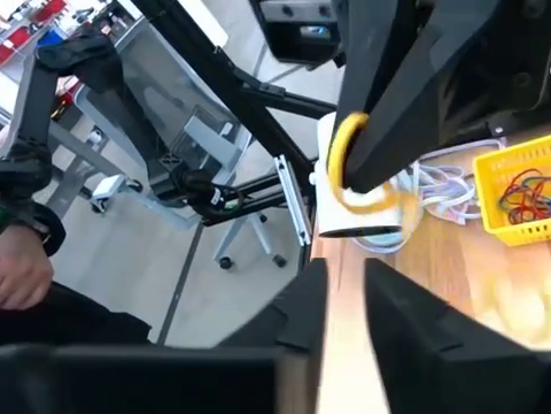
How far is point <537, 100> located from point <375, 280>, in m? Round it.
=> About 0.09 m.
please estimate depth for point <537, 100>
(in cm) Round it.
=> 12 cm or so.
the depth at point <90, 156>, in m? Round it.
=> Roughly 3.22 m.
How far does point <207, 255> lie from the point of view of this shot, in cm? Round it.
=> 227 cm, roughly.
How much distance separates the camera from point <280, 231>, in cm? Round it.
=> It's about 199 cm away.
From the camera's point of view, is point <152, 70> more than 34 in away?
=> yep
